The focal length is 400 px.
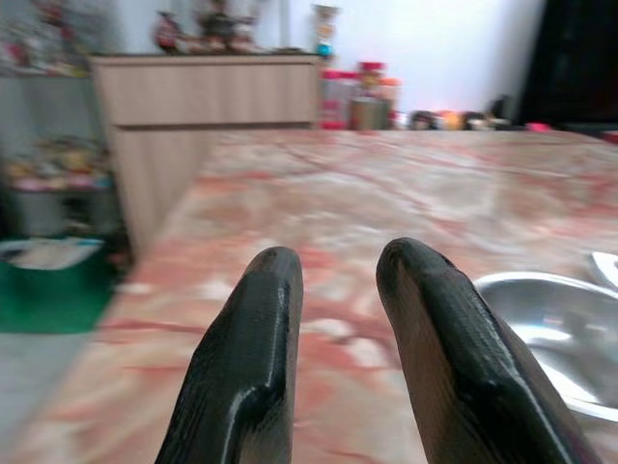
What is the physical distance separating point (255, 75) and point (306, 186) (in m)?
0.555

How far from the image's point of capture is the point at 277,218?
1.537 feet

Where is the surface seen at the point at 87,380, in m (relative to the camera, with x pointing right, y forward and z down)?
(-0.138, 0.242, 0.090)

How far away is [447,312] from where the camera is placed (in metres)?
0.066

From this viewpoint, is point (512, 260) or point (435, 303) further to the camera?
point (512, 260)

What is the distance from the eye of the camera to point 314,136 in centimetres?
88.0

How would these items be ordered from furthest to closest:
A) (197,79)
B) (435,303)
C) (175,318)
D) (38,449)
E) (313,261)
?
(197,79) > (313,261) > (175,318) > (38,449) > (435,303)

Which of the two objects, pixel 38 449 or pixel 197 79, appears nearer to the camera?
pixel 38 449

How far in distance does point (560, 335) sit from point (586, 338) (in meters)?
0.014

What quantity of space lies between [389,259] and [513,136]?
0.983 m

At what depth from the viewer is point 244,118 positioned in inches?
41.32

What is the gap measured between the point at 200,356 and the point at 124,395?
0.675ft

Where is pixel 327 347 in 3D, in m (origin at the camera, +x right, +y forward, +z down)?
(0.010, 0.270, 0.078)

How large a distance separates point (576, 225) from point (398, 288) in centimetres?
46.5

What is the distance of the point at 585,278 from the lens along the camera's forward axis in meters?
0.350

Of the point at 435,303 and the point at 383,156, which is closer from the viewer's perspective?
the point at 435,303

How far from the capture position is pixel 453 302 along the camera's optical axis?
0.068 meters

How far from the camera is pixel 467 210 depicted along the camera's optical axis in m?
0.495

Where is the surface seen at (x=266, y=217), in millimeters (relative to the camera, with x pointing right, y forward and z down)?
(-56, 472, -19)

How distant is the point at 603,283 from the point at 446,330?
1.135 feet

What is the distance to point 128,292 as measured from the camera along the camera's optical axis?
0.331m

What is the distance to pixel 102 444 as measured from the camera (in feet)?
0.664

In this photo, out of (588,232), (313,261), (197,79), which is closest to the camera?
(313,261)
